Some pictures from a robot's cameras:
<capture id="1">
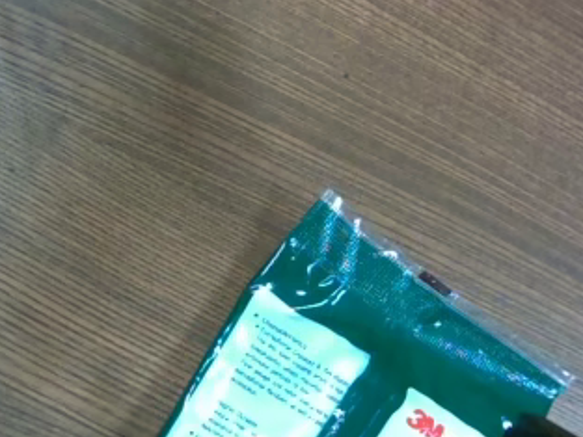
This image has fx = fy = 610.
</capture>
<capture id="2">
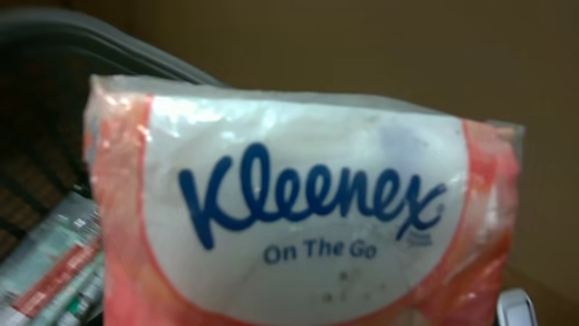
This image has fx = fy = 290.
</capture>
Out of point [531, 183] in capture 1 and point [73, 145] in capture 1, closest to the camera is point [73, 145] in capture 1.
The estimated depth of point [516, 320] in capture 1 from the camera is 28.2 cm.
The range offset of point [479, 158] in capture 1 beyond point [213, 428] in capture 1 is 6.0 cm.
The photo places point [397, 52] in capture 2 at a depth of 40.5 cm.
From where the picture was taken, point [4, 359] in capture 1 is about 21.2 cm away.
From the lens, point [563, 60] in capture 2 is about 33.6 cm away.
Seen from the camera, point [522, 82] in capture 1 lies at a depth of 29.1 cm.
